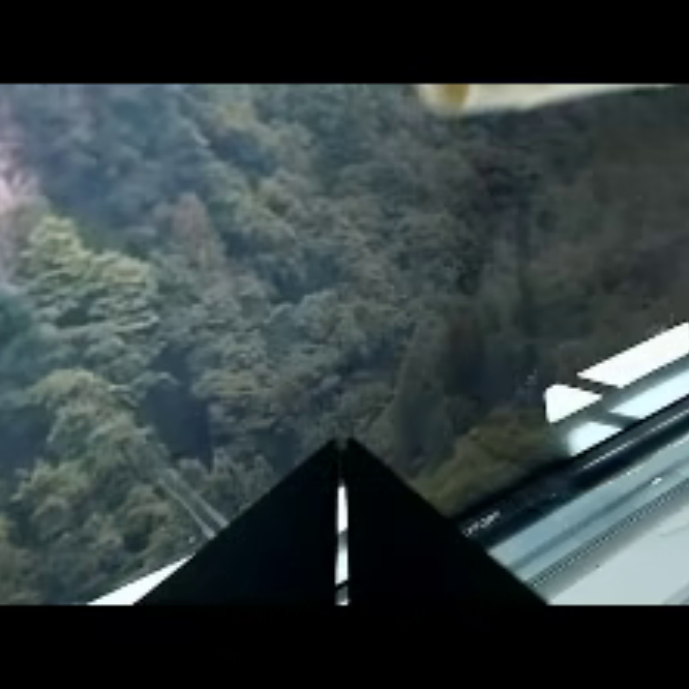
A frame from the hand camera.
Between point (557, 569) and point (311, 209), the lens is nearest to point (311, 209).
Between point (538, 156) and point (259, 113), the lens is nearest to point (259, 113).
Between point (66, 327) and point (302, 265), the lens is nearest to point (66, 327).
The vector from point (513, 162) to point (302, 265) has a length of thirteen centimetres.
